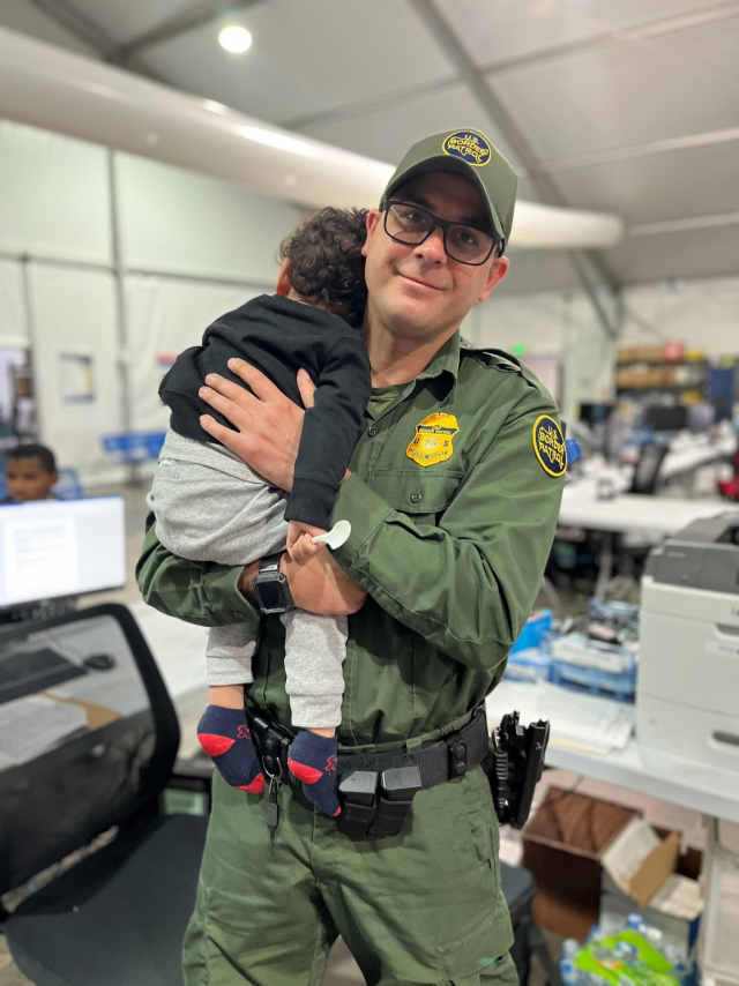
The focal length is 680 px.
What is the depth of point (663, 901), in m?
1.848
